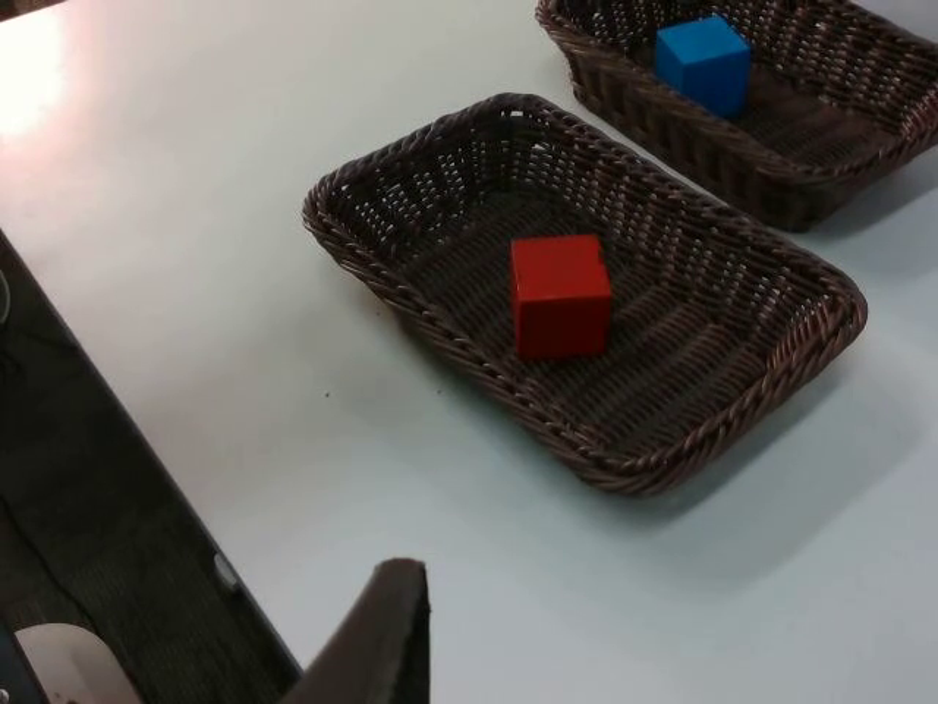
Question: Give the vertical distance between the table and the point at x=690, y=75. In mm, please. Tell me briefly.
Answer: The point at x=690, y=75 is 58 millimetres above the table.

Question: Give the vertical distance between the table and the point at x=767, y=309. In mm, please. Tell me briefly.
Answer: Measured up from the table, the point at x=767, y=309 is at 33 millimetres.

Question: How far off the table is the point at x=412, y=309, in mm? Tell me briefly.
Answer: Relative to the table, the height of the point at x=412, y=309 is 56 millimetres.

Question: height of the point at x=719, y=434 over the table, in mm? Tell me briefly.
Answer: The point at x=719, y=434 is 63 millimetres above the table.

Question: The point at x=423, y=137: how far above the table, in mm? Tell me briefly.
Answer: Measured up from the table, the point at x=423, y=137 is at 63 millimetres.

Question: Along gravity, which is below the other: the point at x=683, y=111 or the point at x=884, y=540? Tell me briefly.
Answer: Of the point at x=683, y=111 and the point at x=884, y=540, the point at x=884, y=540 is lower.

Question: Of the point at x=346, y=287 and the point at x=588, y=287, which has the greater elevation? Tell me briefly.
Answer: The one that's higher is the point at x=588, y=287.

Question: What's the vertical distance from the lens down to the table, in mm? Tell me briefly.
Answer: The lens's height over the table is 392 millimetres.

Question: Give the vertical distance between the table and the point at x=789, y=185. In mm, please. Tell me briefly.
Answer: Measured up from the table, the point at x=789, y=185 is at 56 millimetres.

